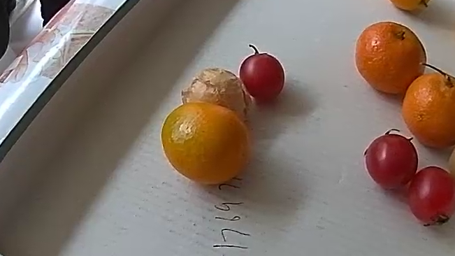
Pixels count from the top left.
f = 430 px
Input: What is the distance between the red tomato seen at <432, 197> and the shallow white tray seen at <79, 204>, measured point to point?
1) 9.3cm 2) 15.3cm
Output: 2
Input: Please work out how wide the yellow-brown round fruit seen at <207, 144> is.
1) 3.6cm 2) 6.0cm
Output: 1
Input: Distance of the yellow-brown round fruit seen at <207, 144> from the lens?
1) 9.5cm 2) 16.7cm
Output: 2
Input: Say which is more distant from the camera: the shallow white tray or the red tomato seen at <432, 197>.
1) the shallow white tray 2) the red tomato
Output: 1
